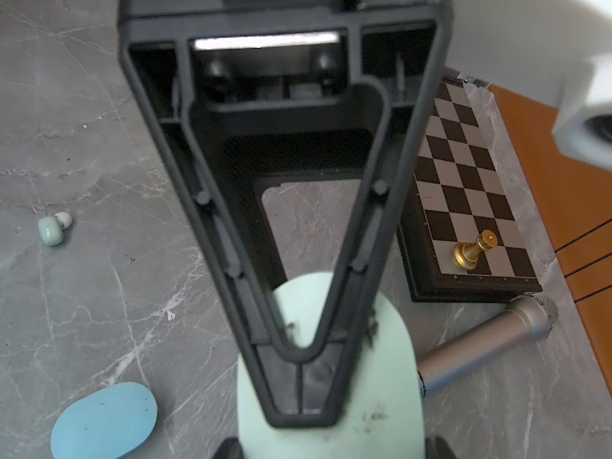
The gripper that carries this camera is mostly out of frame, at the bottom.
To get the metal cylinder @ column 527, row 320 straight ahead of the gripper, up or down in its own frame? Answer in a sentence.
Shift down.
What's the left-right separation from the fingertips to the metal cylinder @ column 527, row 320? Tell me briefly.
Something like 20.9 centimeters to the right.
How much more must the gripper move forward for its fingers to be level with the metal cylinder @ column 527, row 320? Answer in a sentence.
It's 28.4 centimeters.
